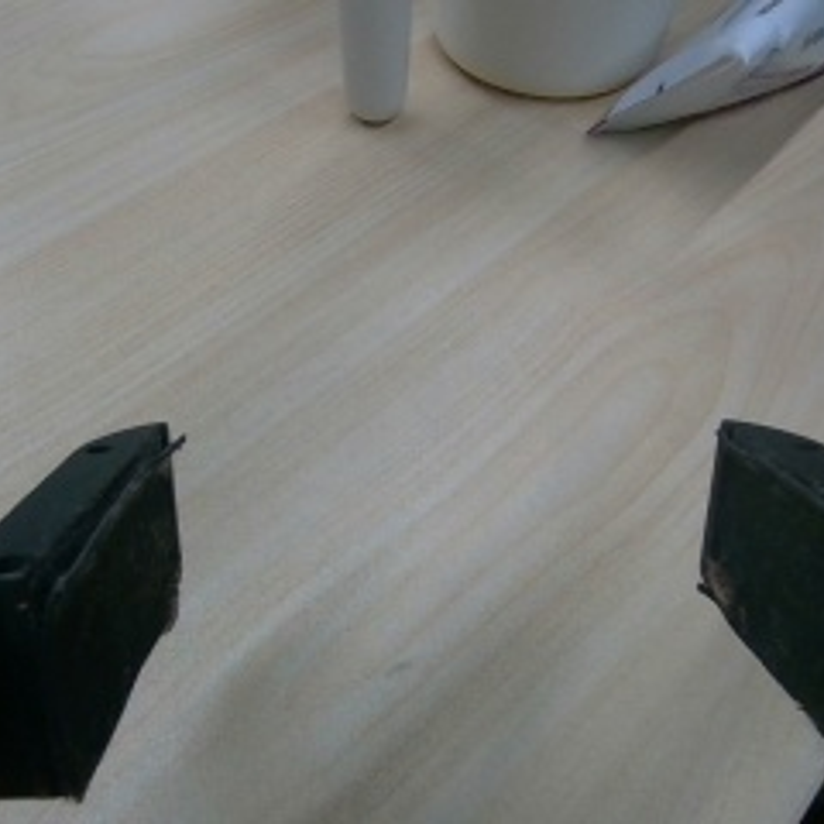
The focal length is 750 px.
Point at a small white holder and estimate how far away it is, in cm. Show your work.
Position in the image: (372, 60)
Endpoints: (345, 63), (406, 63)
Size in pixels = 406 - 345 = 61 px
Actual size ≈ 1.6 cm
Distance from the camera = focal length * actual size / size in pixels = 750 * 1.6 / 61 = 19.7 cm
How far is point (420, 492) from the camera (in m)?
0.144
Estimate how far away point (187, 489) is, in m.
0.143
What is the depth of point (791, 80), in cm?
21.8
